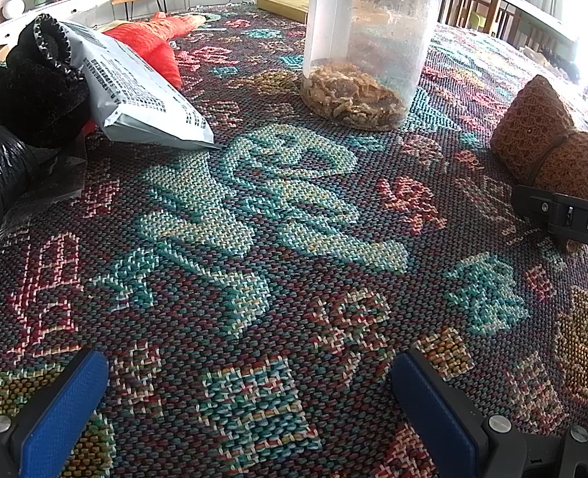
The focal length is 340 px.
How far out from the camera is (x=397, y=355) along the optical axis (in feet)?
0.37

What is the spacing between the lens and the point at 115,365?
0.10 m

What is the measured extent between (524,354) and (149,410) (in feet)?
0.53

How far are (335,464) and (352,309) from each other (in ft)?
0.20

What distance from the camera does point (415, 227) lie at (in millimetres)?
166

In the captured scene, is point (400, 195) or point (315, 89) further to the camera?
point (315, 89)

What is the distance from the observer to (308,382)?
11.0 centimetres

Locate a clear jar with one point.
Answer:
[369, 42]

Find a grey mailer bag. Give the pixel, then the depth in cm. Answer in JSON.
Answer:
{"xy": [134, 97], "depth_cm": 12.6}

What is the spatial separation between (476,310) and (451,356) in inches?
1.19

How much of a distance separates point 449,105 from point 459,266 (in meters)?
0.20

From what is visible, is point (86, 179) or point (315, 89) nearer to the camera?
point (86, 179)

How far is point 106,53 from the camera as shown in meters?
0.14

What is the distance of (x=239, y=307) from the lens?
0.13 meters

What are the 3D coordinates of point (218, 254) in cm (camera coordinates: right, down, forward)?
(-3.2, 0.6, 14.1)

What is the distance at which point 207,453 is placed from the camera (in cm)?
9.0

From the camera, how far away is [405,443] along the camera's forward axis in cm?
9.7

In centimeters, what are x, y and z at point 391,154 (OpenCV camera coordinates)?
(6.3, -5.4, 20.6)

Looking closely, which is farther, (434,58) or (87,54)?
(434,58)
